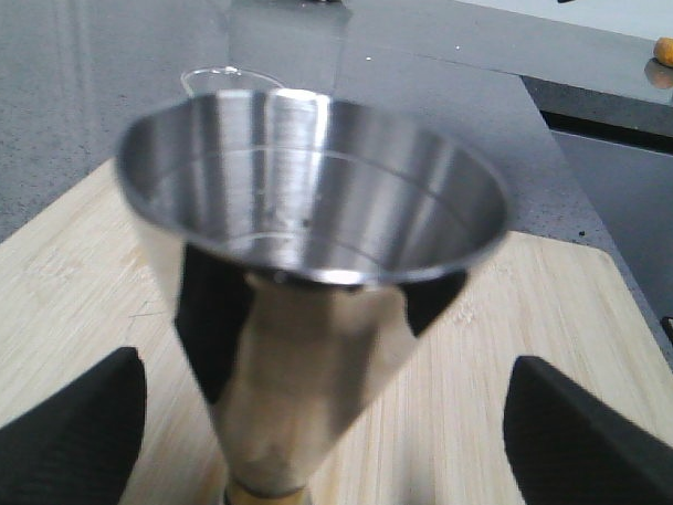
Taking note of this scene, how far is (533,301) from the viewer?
0.252m

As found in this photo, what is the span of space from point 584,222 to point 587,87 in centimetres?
40.0

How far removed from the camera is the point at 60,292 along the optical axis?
0.670ft

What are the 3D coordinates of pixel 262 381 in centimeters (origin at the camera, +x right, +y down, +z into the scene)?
(-0.9, 1.5, 6.5)

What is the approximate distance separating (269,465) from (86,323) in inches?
5.40

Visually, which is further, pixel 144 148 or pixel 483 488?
pixel 483 488

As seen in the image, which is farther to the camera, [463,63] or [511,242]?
[463,63]

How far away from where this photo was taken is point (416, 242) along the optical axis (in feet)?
0.283

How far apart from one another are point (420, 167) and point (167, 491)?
0.383ft

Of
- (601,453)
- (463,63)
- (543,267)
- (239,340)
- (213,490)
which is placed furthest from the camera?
(463,63)

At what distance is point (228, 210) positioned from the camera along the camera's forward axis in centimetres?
8.7

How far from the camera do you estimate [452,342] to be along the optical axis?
8.61 inches

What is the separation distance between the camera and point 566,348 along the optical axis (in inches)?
8.97

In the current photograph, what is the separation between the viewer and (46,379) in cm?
17.2

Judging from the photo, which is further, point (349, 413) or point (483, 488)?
point (483, 488)

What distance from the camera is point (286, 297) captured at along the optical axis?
2.08 inches

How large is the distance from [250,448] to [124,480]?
0.116ft

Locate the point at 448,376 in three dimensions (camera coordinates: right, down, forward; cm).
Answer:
(4.1, 4.5, 20.3)

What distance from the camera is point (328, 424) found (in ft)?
0.243

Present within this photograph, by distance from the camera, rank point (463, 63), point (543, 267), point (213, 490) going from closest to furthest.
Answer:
point (213, 490) < point (543, 267) < point (463, 63)

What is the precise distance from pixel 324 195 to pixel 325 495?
0.100 meters

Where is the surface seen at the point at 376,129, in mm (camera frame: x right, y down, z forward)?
(6, -20, 87)

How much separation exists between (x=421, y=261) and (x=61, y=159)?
0.301 metres
